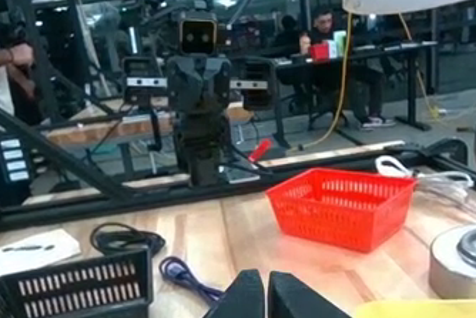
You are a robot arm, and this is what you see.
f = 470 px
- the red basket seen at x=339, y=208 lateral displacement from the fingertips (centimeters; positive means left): -11.2
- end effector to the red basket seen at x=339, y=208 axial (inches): 15.5
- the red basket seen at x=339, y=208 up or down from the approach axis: down
